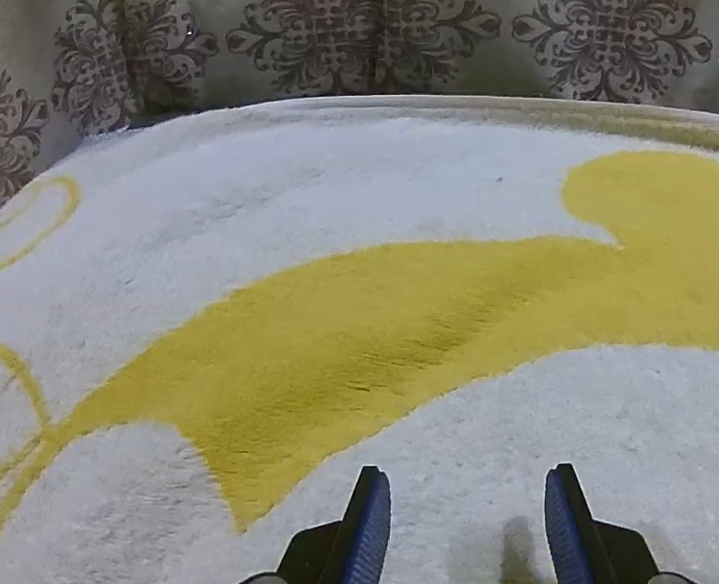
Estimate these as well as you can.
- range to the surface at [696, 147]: 28.0 cm
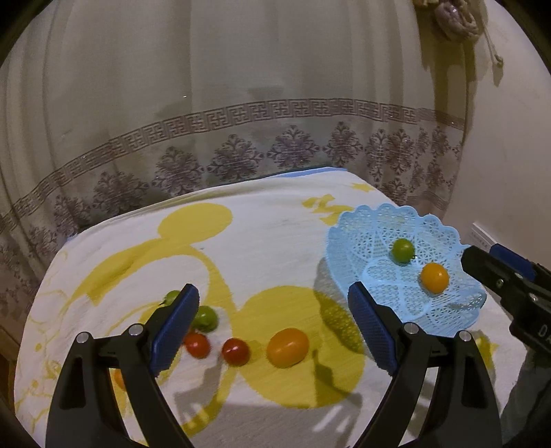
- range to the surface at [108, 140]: 35.4 cm
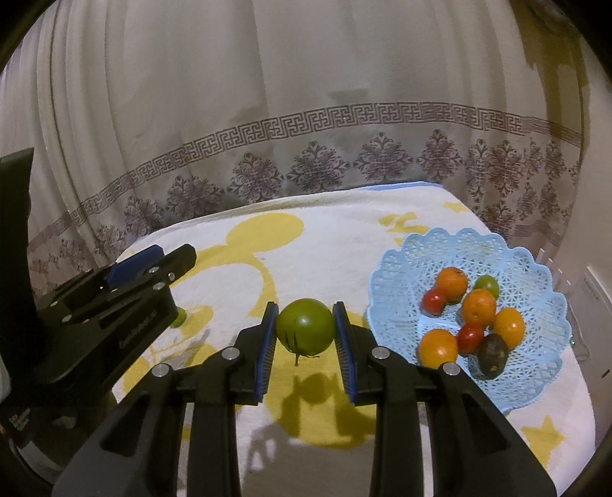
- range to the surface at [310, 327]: 10.0 cm
